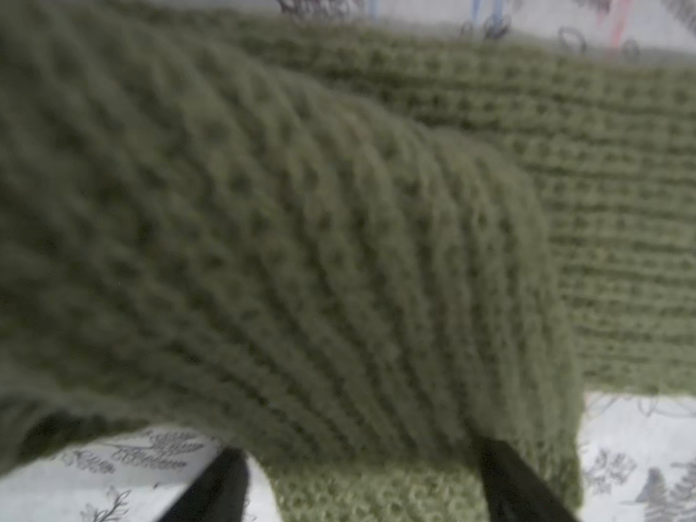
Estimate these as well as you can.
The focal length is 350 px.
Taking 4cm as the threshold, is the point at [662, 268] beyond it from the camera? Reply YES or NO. YES.
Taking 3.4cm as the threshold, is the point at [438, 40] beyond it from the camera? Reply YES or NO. YES.
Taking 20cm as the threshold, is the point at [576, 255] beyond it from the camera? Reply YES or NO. NO.
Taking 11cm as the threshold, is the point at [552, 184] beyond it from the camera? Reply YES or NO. NO.
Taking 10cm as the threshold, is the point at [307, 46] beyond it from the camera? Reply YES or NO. NO.
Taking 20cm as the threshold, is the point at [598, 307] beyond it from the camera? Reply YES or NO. NO.
